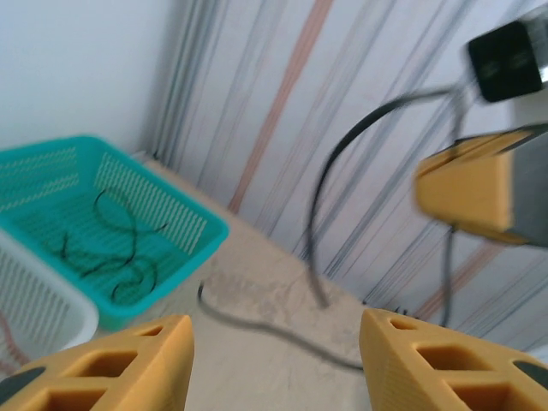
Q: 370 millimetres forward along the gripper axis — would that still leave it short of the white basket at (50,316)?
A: nope
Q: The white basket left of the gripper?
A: yep
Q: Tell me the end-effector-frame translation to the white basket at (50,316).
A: left 266 millimetres; down 222 millimetres; forward 224 millimetres
